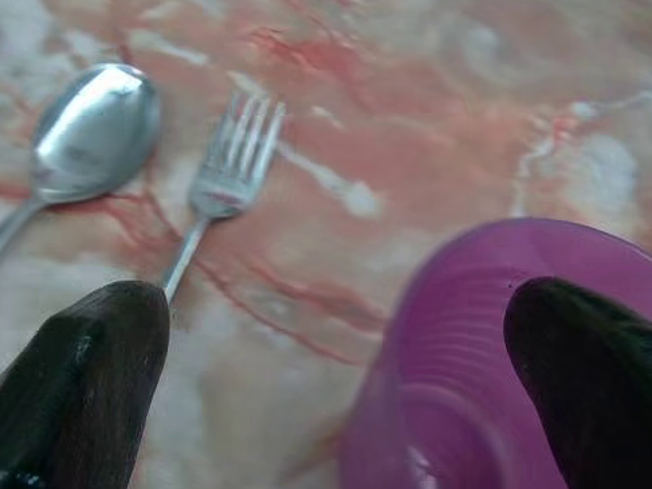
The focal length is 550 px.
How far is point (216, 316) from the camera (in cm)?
17.9
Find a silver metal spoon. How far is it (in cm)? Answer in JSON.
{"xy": [43, 186], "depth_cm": 18.4}
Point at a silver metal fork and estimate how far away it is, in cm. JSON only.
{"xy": [228, 186], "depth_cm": 20.5}
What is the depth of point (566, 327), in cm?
8.5
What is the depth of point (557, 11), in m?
0.315
